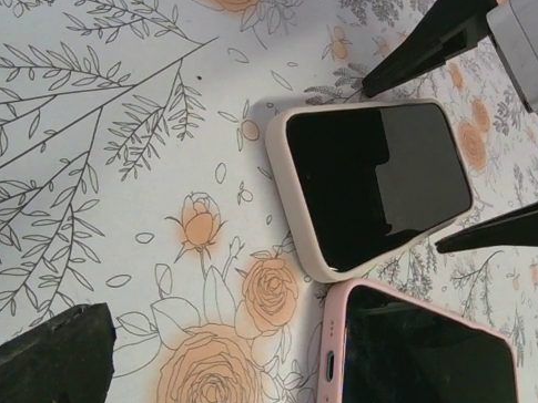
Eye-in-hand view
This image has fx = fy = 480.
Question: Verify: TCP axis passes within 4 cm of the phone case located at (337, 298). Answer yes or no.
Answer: No.

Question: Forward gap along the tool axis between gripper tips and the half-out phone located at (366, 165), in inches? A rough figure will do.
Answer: ~5 in.

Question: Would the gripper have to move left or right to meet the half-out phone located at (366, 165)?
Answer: Right.

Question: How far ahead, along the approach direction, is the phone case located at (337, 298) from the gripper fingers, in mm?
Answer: ~80 mm.

